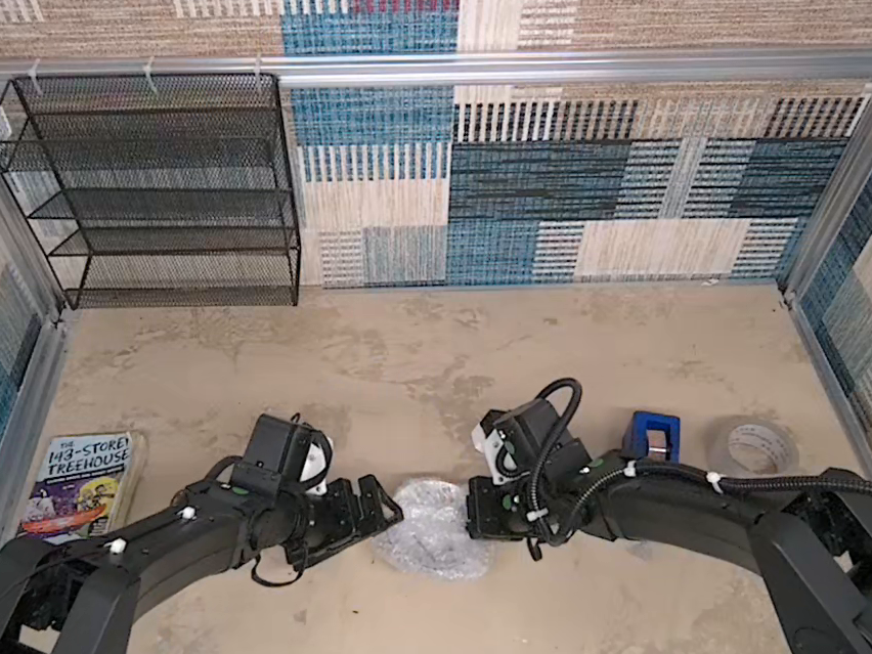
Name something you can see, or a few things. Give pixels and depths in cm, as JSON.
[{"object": "black wire shelf rack", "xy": [132, 189], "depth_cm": 112.1}, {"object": "blue tape dispenser", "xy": [639, 425], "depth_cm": 99.9}]
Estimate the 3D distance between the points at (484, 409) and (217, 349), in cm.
40.8
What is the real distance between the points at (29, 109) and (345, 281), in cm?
50.8
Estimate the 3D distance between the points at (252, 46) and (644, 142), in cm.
54.3
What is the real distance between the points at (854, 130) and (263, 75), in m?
0.796
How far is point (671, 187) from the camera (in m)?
1.140
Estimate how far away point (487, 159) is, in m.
1.097
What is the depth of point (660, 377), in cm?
112.6
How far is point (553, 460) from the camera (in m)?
0.759
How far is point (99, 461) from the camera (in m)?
1.007
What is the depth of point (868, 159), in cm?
106.3
